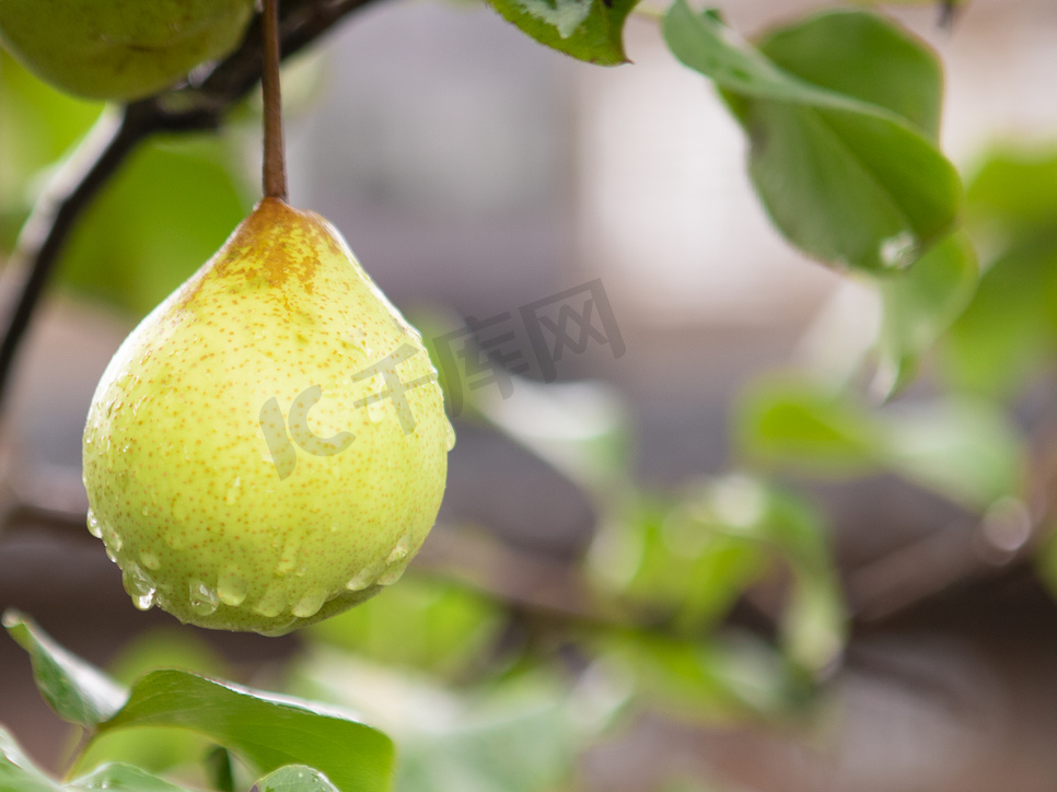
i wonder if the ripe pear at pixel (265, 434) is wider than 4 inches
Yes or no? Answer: No.
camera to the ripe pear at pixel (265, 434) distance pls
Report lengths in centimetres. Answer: About 29.0 centimetres.
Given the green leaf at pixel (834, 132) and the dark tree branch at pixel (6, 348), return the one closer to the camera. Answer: The green leaf.
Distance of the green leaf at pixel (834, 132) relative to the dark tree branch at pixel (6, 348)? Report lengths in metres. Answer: About 0.204 metres.
